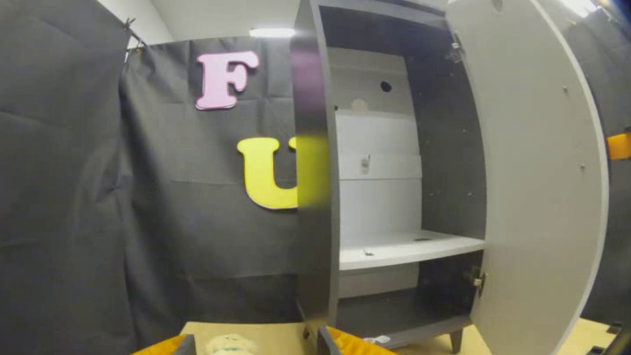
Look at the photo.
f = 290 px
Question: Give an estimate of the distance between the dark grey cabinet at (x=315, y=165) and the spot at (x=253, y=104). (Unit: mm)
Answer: ~712 mm

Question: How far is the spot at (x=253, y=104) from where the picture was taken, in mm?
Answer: ~1139 mm

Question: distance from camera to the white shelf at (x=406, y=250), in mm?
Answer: ~547 mm

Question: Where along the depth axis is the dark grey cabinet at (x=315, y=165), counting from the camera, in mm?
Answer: ~559 mm

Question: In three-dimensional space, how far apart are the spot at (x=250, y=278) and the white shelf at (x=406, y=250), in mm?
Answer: ~625 mm

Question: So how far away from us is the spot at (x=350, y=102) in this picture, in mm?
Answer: ~801 mm

